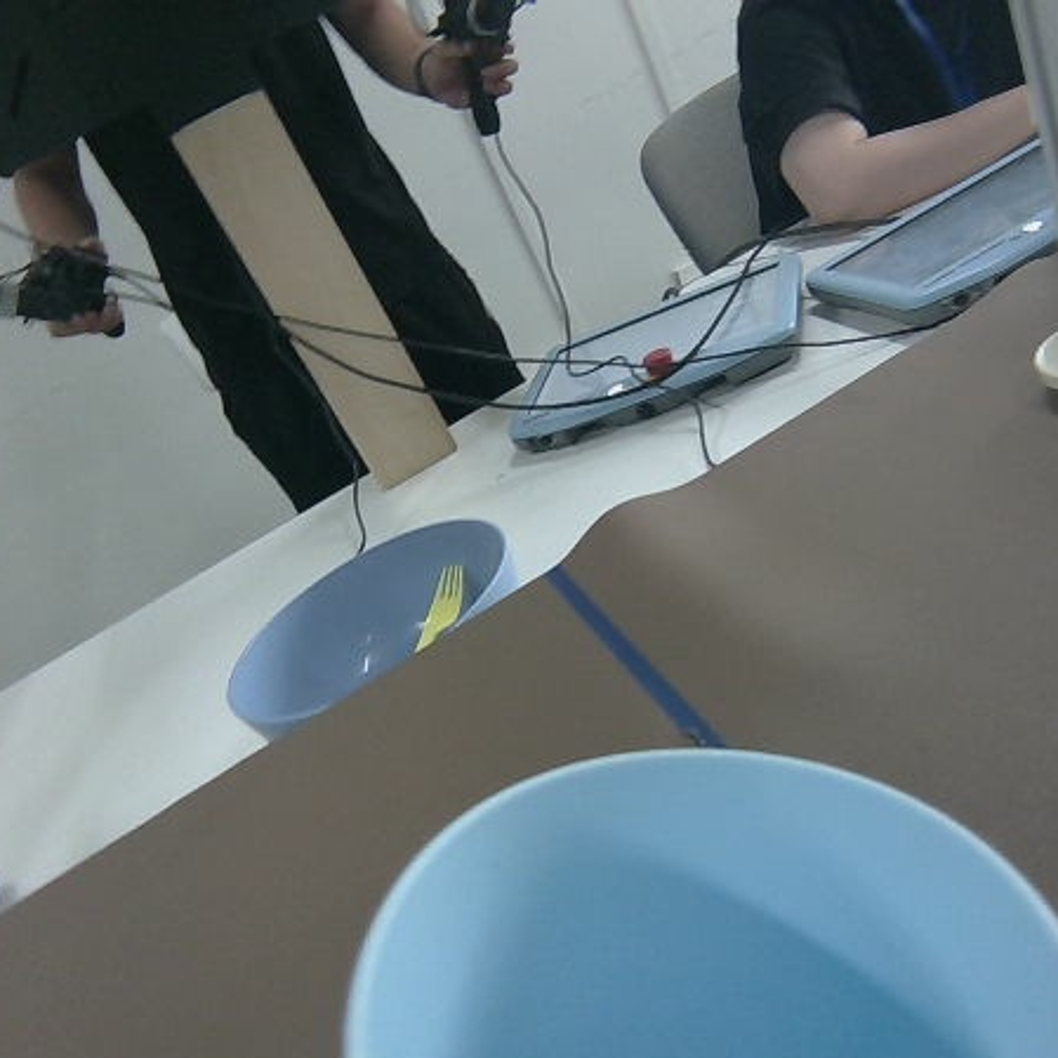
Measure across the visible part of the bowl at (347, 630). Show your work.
True size ≈ 19.8 cm
Opposite edges: (229, 703), (499, 532)
Size in the image = sqrt((499 - 229)^2 + (703 - 532)^2) = 320 px
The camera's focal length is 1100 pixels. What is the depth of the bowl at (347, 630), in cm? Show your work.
Depth = focal length * true size / size in the image = 1100 * 19.8 / 320 = 68.1 cm
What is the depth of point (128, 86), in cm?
96.7
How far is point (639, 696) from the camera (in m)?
0.475
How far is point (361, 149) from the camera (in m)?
1.483
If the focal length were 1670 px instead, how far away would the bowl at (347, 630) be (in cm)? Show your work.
Depth = focal length * true size / size in the image = 1670 * 19.8 / 320 = 103.3 cm
